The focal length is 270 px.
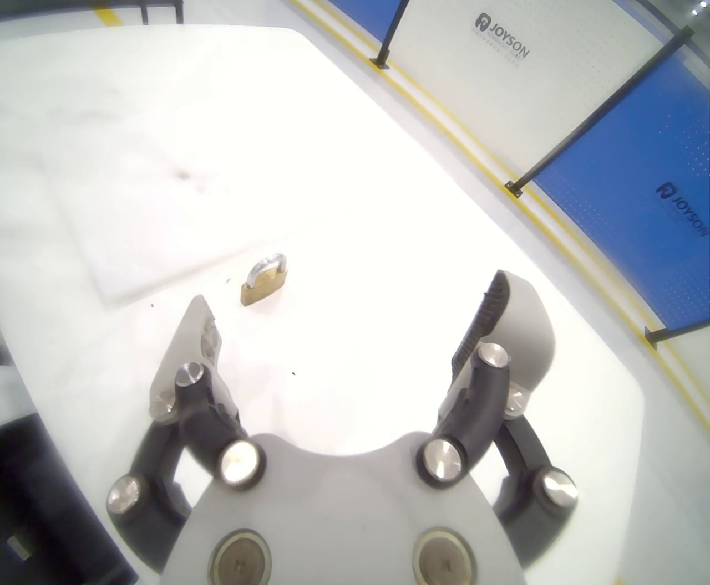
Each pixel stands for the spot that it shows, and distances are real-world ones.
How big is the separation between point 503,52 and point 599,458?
2139mm

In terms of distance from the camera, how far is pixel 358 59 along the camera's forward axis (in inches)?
77.07

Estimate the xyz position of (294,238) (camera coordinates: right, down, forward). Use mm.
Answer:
(-69, -48, 305)

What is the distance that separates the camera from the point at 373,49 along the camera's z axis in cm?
206.6

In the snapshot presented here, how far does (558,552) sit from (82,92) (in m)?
0.744

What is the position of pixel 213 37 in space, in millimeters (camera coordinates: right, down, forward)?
(-240, -413, 422)

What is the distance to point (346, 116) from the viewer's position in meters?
0.457

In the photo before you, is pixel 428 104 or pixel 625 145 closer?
pixel 625 145

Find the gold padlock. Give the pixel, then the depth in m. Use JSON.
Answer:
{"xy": [265, 285], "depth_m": 0.246}

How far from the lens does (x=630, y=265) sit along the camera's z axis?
164.9cm

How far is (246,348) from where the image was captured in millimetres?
237

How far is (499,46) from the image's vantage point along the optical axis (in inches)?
60.88

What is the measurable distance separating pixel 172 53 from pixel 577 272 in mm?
2171

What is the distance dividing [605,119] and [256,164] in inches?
79.73

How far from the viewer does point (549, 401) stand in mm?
338

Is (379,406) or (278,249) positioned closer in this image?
(379,406)

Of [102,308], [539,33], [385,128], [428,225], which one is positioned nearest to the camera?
[102,308]

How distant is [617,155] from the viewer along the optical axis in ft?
4.721
